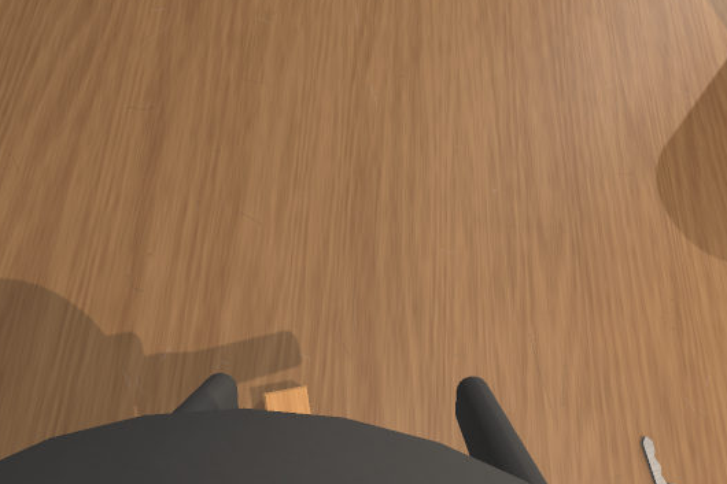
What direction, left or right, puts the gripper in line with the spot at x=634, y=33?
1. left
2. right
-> 2
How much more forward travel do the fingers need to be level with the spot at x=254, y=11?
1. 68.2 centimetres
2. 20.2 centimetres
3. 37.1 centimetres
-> 2
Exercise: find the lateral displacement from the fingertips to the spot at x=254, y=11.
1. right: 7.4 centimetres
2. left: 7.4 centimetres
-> 2
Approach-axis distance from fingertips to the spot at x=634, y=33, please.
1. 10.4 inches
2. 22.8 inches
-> 1
